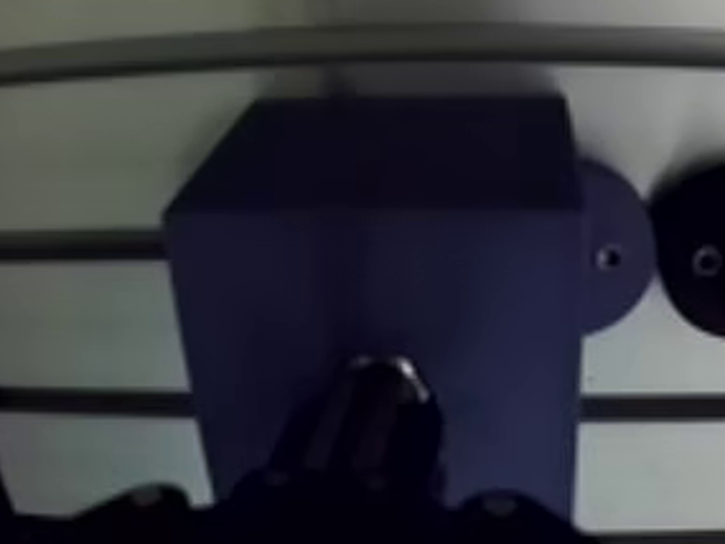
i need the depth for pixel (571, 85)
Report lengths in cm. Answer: about 22 cm
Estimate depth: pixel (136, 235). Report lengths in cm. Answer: about 26 cm
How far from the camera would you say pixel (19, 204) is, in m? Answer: about 0.26 m
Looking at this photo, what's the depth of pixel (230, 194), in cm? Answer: about 18 cm
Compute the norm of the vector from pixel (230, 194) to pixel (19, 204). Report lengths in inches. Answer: about 4 in
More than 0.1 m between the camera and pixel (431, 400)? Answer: yes
